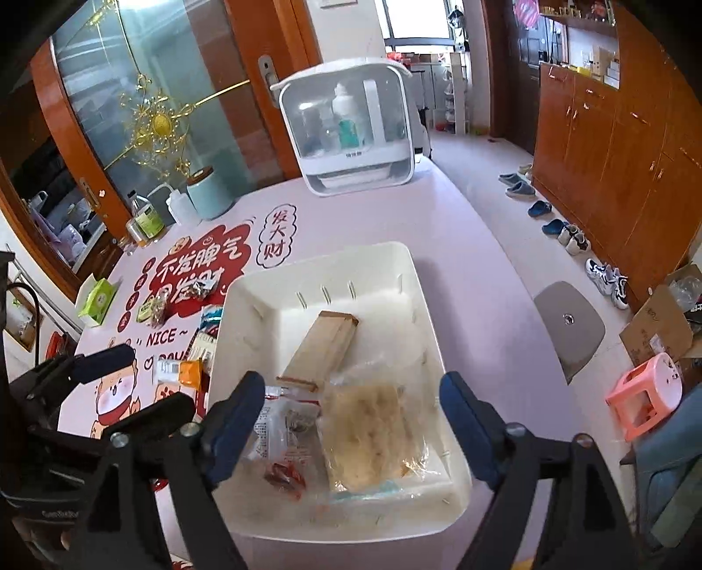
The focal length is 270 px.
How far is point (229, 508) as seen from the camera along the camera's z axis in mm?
198

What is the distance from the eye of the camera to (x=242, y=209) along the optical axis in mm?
649

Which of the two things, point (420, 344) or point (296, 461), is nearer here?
point (296, 461)

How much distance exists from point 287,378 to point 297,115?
1.589ft

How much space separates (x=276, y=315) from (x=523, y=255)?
140.9cm

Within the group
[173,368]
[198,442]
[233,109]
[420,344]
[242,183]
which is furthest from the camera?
[242,183]

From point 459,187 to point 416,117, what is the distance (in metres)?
1.519

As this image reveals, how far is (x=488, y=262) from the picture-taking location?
385 millimetres

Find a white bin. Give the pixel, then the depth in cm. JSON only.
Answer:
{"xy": [407, 259], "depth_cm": 31.3}

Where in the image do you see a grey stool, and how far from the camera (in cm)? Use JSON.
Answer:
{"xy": [568, 324], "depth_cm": 59.7}

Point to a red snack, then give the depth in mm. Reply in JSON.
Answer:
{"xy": [283, 438], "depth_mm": 244}

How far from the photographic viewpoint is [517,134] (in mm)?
2039

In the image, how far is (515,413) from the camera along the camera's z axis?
24.9 centimetres

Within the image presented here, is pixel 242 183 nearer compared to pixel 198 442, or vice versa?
pixel 198 442

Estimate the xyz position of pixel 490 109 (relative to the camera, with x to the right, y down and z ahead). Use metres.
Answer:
(1.545, -2.144, 2.117)

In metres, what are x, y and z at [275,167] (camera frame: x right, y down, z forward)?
(-0.226, -0.399, 0.700)

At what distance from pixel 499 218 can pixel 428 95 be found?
1.958 m

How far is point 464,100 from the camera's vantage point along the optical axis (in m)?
2.106

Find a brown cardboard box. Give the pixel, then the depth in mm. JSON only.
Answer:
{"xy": [322, 350], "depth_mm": 326}

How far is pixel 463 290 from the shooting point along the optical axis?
36.4 cm

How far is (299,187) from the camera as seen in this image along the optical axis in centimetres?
65.3
